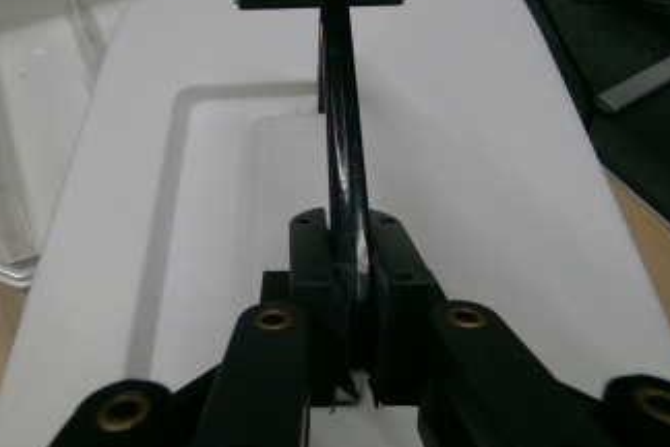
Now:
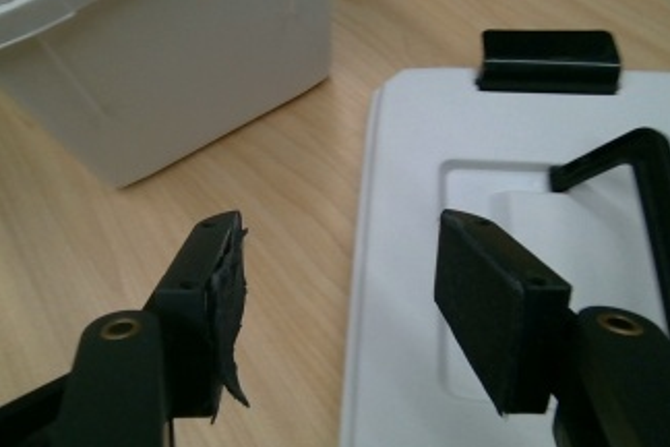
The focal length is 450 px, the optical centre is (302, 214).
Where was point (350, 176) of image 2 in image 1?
hidden
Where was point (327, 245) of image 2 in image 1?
hidden
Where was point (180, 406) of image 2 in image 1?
on the gripper
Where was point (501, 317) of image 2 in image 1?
on the gripper
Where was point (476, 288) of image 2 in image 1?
on the gripper
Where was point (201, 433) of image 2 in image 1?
out of view
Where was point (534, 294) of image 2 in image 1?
on the gripper
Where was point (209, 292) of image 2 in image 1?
on the gripper
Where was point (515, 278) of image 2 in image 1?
on the gripper
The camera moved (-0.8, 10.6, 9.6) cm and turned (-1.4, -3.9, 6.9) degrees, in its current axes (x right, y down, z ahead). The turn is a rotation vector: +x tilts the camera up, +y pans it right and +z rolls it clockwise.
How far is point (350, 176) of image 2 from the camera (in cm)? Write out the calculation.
In image 1: hidden, so can't triangulate
Depth ≈ 25.5 cm
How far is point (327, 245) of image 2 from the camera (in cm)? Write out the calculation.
In image 1: hidden, so can't triangulate
Depth ≈ 23.9 cm
